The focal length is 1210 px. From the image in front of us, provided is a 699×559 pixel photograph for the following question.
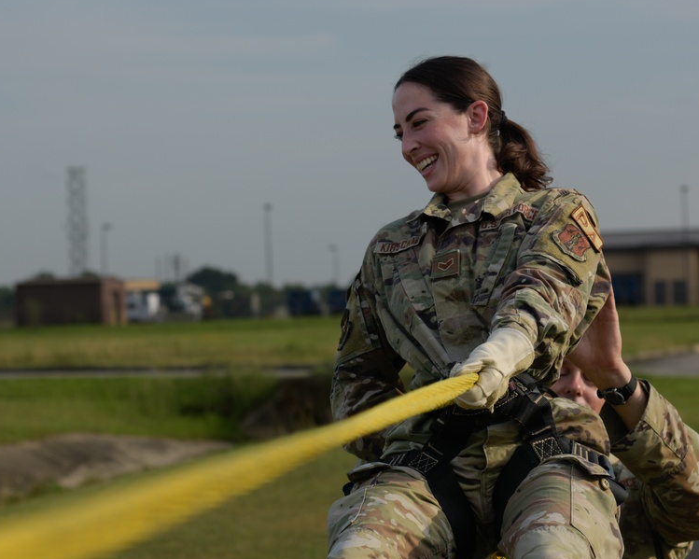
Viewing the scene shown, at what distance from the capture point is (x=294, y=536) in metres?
9.37

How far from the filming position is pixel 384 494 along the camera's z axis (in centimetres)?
301

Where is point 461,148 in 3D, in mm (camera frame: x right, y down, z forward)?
(329, -383, 3547)

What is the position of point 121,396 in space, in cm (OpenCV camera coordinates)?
(-392, 201, 2075)

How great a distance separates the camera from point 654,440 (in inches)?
146

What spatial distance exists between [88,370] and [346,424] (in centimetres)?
2656

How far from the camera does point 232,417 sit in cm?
1929

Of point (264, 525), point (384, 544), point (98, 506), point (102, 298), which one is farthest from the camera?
point (102, 298)

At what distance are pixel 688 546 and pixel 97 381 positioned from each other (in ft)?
62.3

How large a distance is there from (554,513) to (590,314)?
70cm

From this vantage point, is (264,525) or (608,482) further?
(264,525)

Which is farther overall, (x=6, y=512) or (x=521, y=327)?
(x=6, y=512)

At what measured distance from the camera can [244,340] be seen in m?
41.6

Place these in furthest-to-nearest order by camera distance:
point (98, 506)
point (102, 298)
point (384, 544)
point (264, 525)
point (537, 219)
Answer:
point (102, 298)
point (264, 525)
point (537, 219)
point (384, 544)
point (98, 506)

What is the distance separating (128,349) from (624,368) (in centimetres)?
3223

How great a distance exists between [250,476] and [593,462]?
50.0 inches

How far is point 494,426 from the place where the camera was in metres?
3.17

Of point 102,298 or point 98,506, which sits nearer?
point 98,506

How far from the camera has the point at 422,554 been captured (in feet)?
9.68

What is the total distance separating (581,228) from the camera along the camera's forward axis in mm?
3324

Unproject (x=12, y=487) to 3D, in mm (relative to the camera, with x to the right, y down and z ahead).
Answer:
(-3611, 2230, 12897)

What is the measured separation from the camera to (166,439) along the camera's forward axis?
17.1 metres

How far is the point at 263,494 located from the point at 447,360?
866 centimetres
